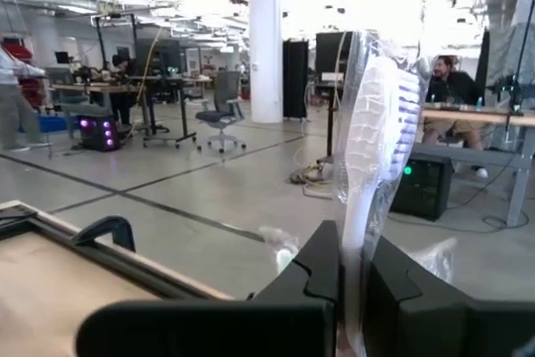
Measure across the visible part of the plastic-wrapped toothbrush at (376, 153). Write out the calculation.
Physical size: about 6.1 cm
Edges: (343, 297), (397, 66)
Size in the image = sqrt((397 - 343)^2 + (297 - 66)^2) = 237 px
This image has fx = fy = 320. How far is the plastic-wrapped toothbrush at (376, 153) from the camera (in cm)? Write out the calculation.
Distance from the camera = focal length * physical size / size in the image = 320 * 6.1 / 237 = 8.2 cm
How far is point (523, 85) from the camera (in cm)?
273.2
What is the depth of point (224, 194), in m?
3.041
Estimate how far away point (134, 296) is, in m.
0.383
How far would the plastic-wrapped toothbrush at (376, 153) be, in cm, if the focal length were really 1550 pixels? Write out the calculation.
Distance from the camera = focal length * physical size / size in the image = 1550 * 6.1 / 237 = 39.9 cm
